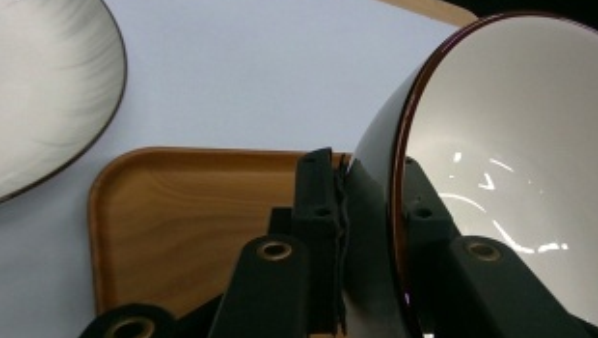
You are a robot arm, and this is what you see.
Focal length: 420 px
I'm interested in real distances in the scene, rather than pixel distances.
Q1. Estimate the distance that separates the spot at (170, 167) and the spot at (315, 91). No need to be exact.
A1. 5 in

Q2. How far away does the spot at (463, 16) sit from the point where this was shot?
[1] 25 in [2] 14 in
A2. 1

Q3. Okay, the spot at (315, 91) versus the spot at (170, 167): which one's closer to the camera?
[1] the spot at (170, 167) [2] the spot at (315, 91)
A3. 1

Q4. Depth of the spot at (271, 149) from the viewer?
[1] 10 in [2] 39 in [3] 20 in
A4. 1

Q5. depth of the spot at (132, 103)
[1] 2 in [2] 3 in [3] 5 in [4] 9 in
A5. 4

Q6. Not the pixel distance, the real one: how far is the spot at (132, 103) from the spot at (271, 149)?
[1] 3 in [2] 2 in
A6. 1

Q7. Please compute the straight-line distance between the spot at (163, 225) and the spot at (463, 16).
[1] 98 in [2] 200 in [3] 48 in [4] 24 in
A7. 4

Q8. What's the distance to the spot at (163, 225) from the camera position?
[1] 16 in [2] 64 in [3] 32 in [4] 8 in
A8. 4

